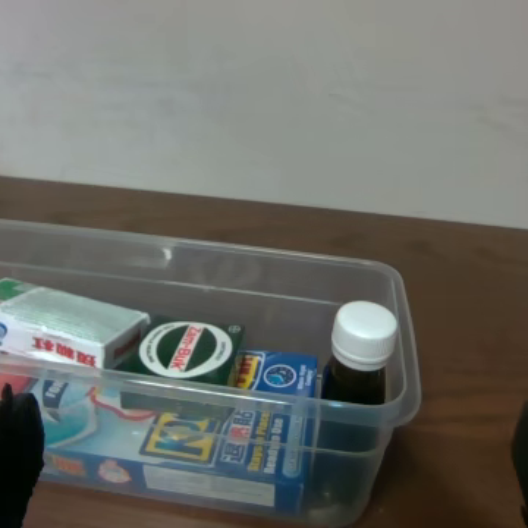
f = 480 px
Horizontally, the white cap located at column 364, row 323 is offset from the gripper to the right.
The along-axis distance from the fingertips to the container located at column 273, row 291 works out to 8.6 inches.
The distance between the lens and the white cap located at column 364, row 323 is 9.0 inches.
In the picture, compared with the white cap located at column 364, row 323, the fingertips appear lower.
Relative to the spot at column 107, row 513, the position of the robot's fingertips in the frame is higher.
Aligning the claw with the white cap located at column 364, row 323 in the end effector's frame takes 1.6 inches to the right and 2.0 inches down.
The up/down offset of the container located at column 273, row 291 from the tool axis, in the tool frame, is 3.3 inches down.
